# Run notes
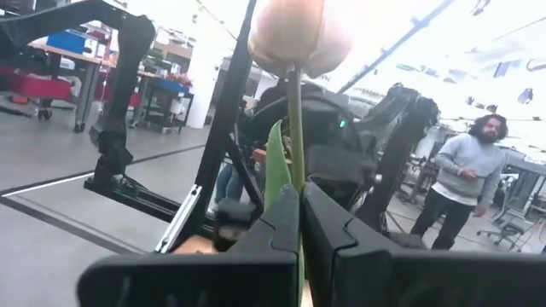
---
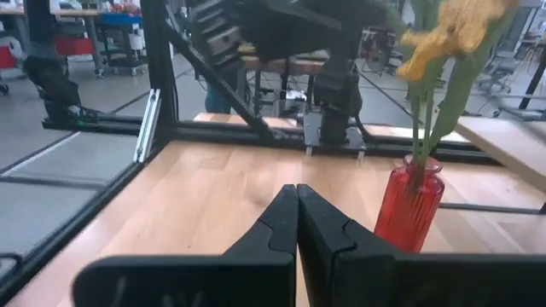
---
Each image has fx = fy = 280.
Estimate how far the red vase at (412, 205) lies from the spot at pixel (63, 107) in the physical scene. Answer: 68 cm
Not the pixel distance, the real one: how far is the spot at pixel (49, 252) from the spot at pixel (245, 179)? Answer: Close to 27 cm.
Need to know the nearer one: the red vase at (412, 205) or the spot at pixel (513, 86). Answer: It looks like the red vase at (412, 205) is nearer.
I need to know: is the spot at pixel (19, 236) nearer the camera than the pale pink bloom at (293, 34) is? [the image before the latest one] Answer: no
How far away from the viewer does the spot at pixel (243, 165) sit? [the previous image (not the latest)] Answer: Approximately 58 cm.
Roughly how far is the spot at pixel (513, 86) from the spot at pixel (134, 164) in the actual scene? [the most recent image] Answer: roughly 473 cm
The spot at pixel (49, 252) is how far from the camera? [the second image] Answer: The depth is 30 cm.
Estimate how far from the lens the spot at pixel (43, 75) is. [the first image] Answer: It's roughly 323 cm from the lens.
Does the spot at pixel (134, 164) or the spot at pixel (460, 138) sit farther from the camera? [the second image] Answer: I think the spot at pixel (460, 138).
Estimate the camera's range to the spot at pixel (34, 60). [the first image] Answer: Estimated at 317 cm.
